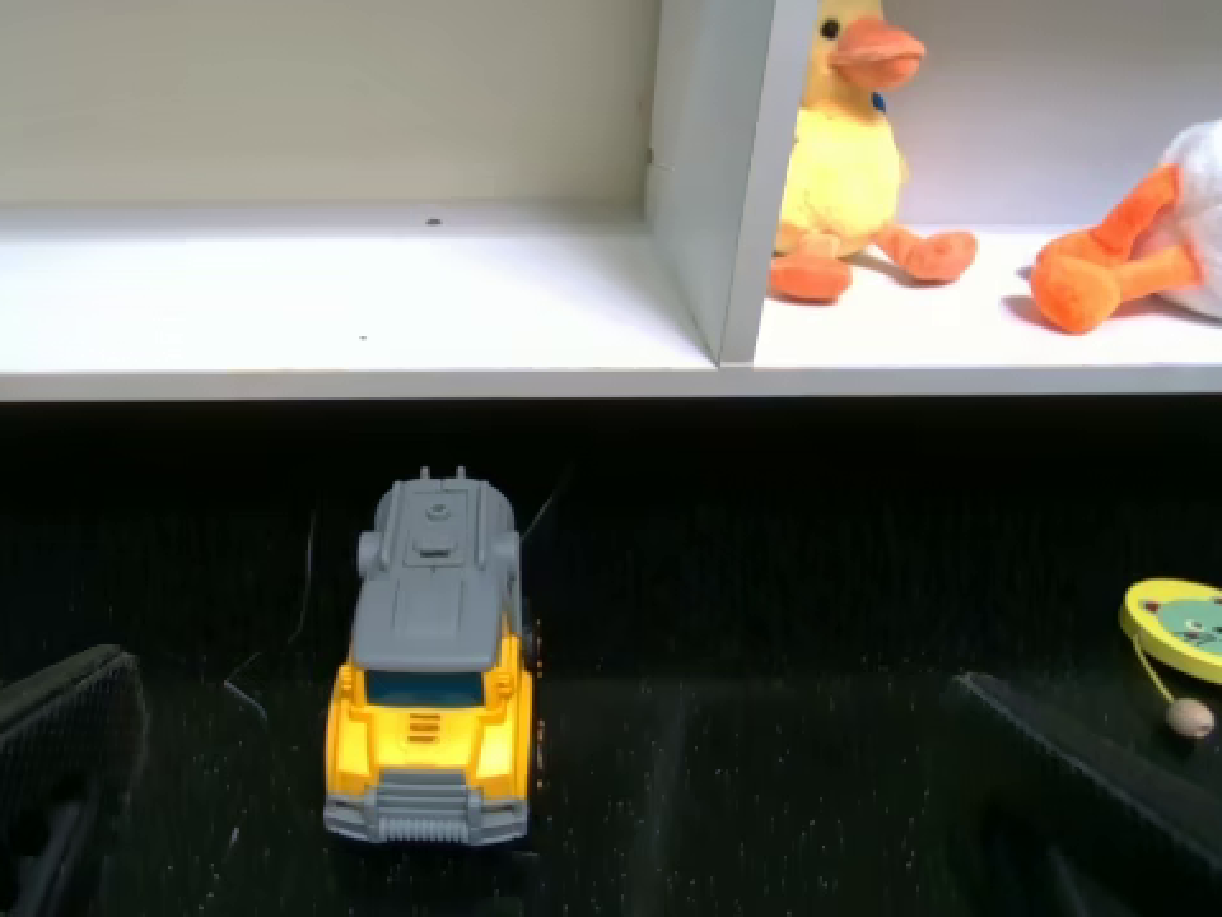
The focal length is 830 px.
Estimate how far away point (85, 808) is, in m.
0.09
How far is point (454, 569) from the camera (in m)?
0.24
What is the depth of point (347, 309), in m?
0.34
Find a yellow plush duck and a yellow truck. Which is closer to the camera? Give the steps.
Yellow plush duck: pixel (849, 169), depth ≈ 33.6 cm
Yellow truck: pixel (428, 729), depth ≈ 21.9 cm
Depths: 21.9 < 33.6
Answer: yellow truck
